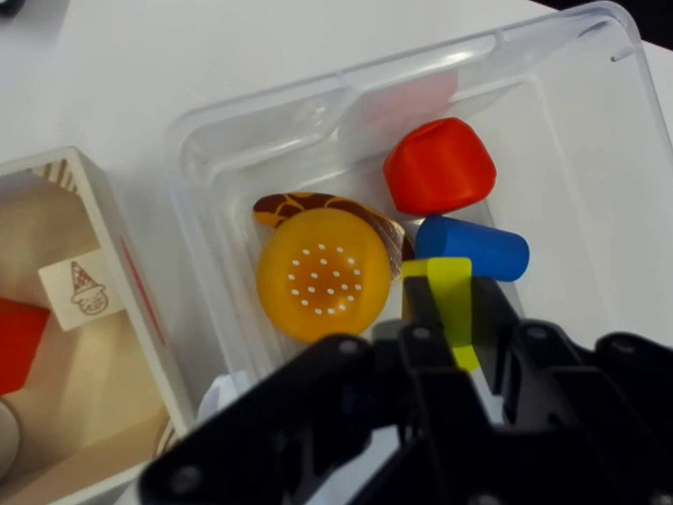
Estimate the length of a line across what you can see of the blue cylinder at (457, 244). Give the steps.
Physical size ~ 6.7 cm
Endpoints: (417, 234), (529, 263)
Size in the image = sqrt((529 - 417)**2 + (263 - 234)**2) = 116 px
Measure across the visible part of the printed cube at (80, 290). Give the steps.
Physical size ~ 2.9 cm
Endpoints: (69, 259), (92, 321)
Size in the image = sqrt((92 - 69)**2 + (321 - 259)**2) = 66 px
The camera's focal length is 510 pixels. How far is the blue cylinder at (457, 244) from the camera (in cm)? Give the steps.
Distance = focal length * physical size / size in the image = 510 * 6.7 / 116 = 29.5 cm
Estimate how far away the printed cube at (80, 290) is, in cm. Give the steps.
Distance = focal length * physical size / size in the image = 510 * 2.9 / 66 = 22.4 cm
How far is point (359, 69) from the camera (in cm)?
18.3
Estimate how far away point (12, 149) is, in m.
0.251
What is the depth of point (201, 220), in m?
0.169
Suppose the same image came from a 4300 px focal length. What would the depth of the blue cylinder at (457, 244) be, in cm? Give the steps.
Distance = focal length * physical size / size in the image = 4300 * 6.7 / 116 = 248.4 cm
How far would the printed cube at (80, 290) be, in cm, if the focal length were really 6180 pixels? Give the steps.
Distance = focal length * physical size / size in the image = 6180 * 2.9 / 66 = 271.5 cm
